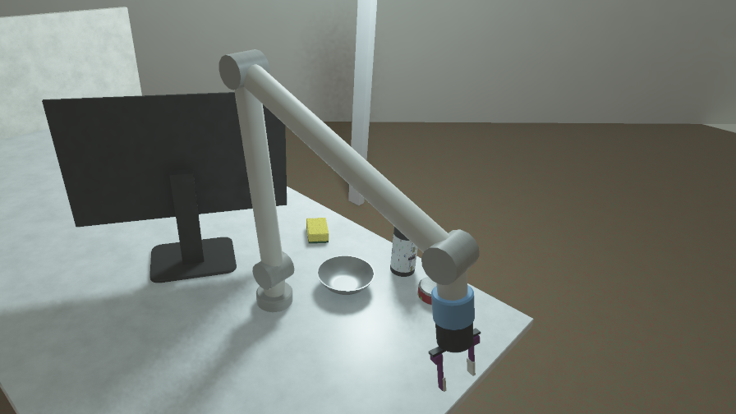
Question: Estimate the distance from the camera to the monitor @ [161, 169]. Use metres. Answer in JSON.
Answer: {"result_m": 1.26}

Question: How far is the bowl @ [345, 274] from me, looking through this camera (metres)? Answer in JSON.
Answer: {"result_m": 1.40}

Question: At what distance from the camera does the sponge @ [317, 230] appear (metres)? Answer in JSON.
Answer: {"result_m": 1.52}

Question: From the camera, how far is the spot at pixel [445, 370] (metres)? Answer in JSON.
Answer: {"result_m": 1.13}

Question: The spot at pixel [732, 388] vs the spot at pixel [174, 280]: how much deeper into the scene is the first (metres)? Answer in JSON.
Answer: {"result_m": 0.64}

